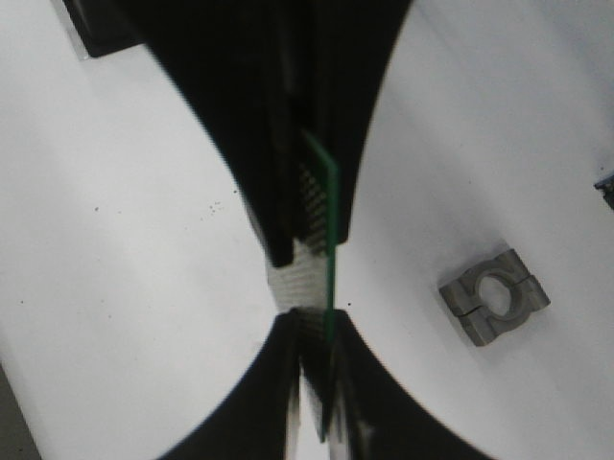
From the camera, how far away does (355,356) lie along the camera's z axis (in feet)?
0.296

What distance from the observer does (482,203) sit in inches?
11.84

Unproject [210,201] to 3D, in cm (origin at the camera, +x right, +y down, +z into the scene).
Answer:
(-5.4, -1.0, 27.3)

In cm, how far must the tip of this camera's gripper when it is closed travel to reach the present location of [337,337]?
2.1

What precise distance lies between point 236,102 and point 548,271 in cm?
28.0

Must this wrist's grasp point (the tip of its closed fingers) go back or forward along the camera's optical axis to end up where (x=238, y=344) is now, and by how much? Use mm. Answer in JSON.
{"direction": "forward", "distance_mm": 134}

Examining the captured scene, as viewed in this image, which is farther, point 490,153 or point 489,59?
point 489,59

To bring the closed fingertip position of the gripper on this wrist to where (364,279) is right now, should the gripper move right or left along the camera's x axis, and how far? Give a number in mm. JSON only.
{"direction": "right", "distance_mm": 32}

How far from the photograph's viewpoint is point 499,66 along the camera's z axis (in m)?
0.338

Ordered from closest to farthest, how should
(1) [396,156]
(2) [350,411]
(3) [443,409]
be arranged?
(2) [350,411] < (3) [443,409] < (1) [396,156]

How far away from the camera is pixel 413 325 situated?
0.881 ft

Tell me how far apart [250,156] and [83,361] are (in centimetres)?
20.7

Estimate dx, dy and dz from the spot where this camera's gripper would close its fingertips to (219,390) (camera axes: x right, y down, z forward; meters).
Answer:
(-0.046, 0.055, 0.126)

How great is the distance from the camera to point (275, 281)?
13.8 centimetres

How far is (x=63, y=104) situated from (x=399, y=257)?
0.216 m

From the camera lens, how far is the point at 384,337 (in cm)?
26.4

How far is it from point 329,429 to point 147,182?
0.719ft

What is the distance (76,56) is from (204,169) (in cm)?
10.6

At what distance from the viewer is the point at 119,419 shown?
0.757 ft

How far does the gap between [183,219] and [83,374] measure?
9.2 centimetres

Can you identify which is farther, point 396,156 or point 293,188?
point 396,156

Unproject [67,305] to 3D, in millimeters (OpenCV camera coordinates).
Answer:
(-121, 44, 244)

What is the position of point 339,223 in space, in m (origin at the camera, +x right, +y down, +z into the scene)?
(0.007, 0.001, 0.095)

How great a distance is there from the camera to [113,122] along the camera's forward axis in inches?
11.01

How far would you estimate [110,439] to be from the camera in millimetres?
228

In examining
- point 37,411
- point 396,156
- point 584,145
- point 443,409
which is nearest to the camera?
point 37,411

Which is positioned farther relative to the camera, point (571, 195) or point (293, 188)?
point (571, 195)
